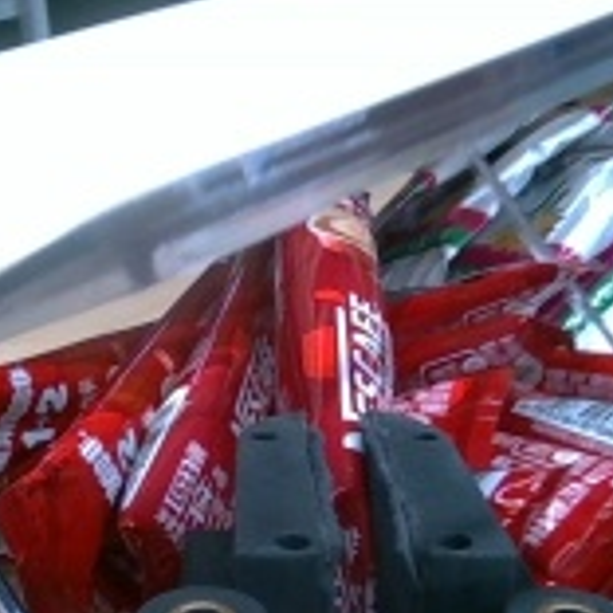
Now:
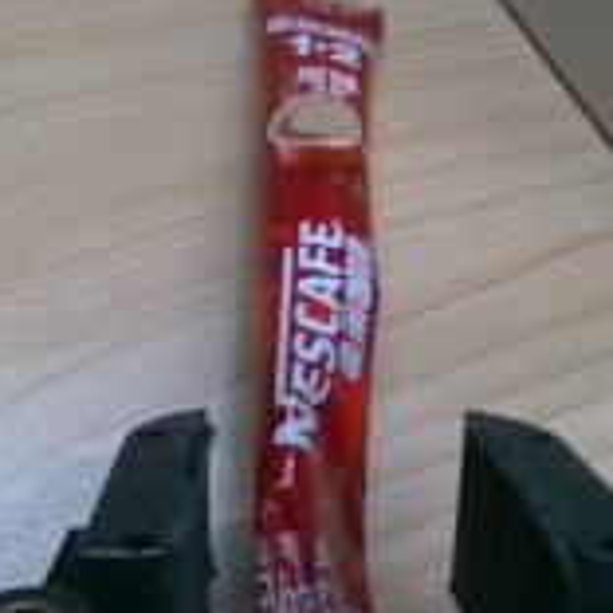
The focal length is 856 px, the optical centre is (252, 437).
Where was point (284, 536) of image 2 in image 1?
moved
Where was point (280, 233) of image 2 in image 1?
moved
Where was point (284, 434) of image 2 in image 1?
moved
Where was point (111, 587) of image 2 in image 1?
on the gripper
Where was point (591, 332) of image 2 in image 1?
out of view
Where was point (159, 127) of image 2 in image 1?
out of view
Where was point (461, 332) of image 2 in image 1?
out of view
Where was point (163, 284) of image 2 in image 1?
out of view
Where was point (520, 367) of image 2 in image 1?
out of view
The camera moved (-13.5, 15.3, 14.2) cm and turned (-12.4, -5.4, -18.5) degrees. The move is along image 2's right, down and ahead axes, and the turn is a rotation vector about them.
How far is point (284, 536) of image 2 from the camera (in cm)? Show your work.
In image 1: it moved, so can't triangulate
Estimated depth ~ 9.9 cm
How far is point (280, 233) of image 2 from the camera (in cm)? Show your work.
In image 1: it moved, so can't triangulate
Estimated depth ~ 12.2 cm
